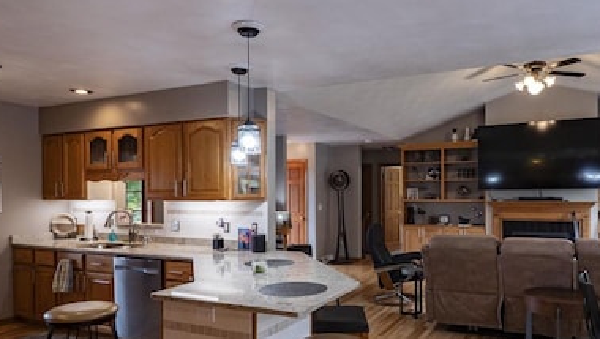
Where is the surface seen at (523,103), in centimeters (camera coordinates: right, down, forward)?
(390, -115, 711)

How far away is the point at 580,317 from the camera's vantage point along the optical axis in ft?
10.1

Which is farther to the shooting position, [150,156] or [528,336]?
[150,156]

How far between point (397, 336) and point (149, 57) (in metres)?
3.21

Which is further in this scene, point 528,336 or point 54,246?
point 54,246

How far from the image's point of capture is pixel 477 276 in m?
3.73

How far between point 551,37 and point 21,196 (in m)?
5.36

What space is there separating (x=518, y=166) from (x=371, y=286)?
3143 mm

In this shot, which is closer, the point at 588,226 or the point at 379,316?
the point at 379,316

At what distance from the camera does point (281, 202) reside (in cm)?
801

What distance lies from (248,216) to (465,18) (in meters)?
2.57

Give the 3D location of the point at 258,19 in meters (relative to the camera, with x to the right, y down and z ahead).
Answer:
(-0.22, -0.85, 2.59)

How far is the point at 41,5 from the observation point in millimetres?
2531

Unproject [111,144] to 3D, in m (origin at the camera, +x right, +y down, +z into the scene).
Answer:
(-1.87, -0.23, 4.65)

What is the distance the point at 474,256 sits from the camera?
3.72m

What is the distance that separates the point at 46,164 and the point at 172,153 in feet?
6.37

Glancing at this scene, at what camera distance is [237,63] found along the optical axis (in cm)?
344

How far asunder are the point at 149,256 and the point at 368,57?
2.45 m

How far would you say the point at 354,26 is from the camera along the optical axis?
2.64 meters

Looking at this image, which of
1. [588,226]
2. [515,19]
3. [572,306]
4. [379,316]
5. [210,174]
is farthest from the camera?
[588,226]

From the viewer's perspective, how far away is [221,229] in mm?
4253

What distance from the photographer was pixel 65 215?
5.27 meters

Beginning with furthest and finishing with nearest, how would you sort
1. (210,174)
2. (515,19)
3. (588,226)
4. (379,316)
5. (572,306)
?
(588,226)
(379,316)
(210,174)
(572,306)
(515,19)
